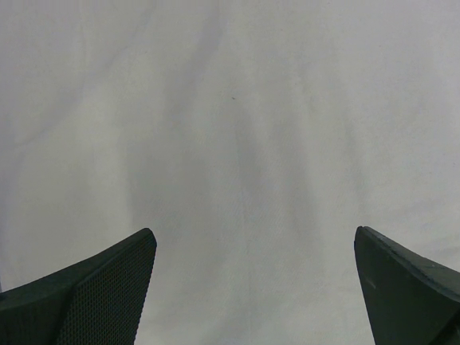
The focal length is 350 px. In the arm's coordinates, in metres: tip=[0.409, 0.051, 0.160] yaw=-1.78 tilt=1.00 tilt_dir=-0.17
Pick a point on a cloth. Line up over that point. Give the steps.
Cloth: pixel (247, 125)
Spot straight below the gripper: (263, 235)
Gap right in the picture ≈ -0.013 m
Gap up in the picture ≈ 0.092 m
Picture right, in the arm's axes = (cos(yaw), sin(yaw)) = (cos(-1.78), sin(-1.78)) = (-0.208, -0.978)
Picture up, in the arm's axes = (-sin(yaw), cos(yaw)) = (0.978, -0.208)
Move = gap right · picture right + gap up · picture up = -0.013 · (-0.208, -0.978) + 0.092 · (0.978, -0.208) = (0.093, -0.006) m
New position = tip + move = (0.409, 0.051) + (0.093, -0.006) = (0.502, 0.045) m
Distance to move = √(0.093² + (-0.006)²) = 0.093 m
Lined up before moving (within 0.02 m)? 0.093 ≥ 0.02, so no
